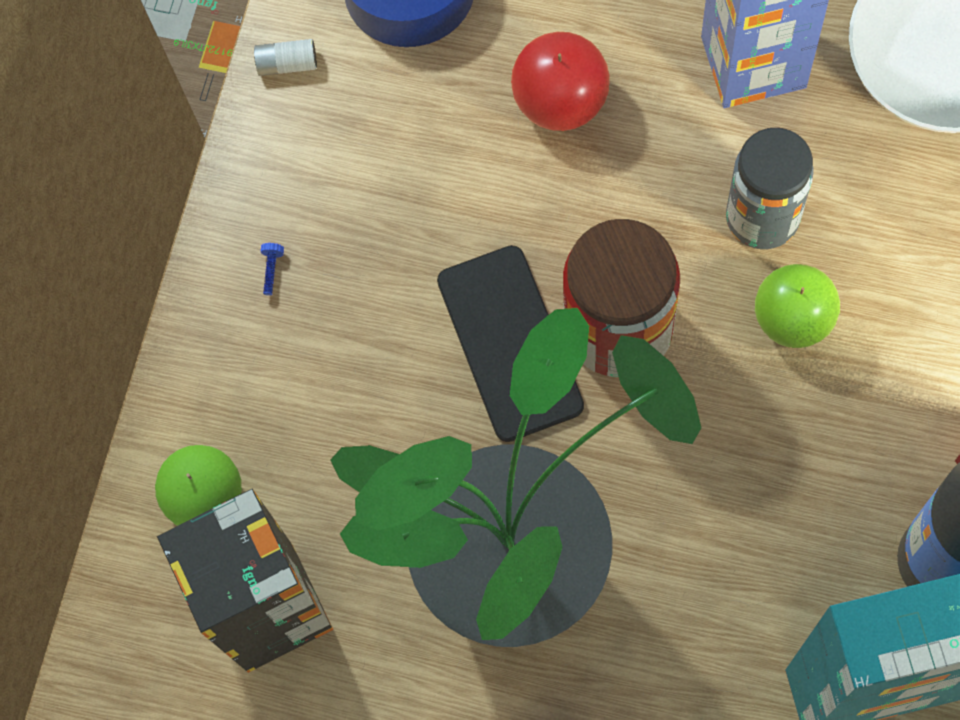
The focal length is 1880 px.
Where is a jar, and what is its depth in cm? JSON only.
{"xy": [622, 288], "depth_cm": 139.2}
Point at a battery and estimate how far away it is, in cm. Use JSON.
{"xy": [285, 57], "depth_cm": 159.0}
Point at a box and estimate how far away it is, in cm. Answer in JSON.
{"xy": [244, 582], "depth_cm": 128.6}
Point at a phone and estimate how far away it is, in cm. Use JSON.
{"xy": [496, 332], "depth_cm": 152.3}
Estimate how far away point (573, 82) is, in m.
1.517
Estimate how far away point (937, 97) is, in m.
1.569
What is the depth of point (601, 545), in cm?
133.9
